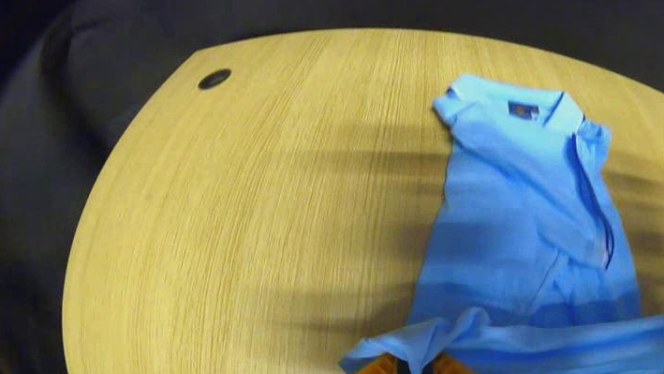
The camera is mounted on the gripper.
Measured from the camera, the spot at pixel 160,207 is 0.341 m away.
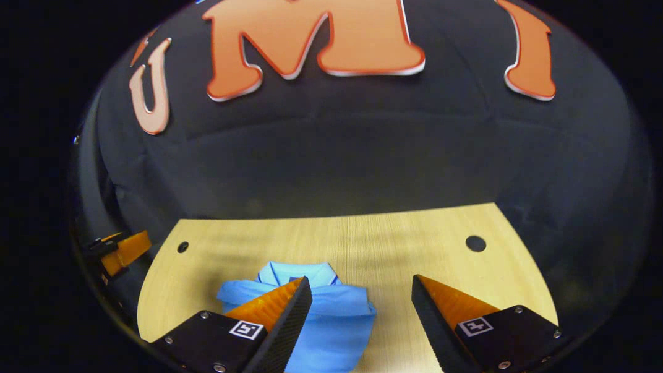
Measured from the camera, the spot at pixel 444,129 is 0.283 m away.
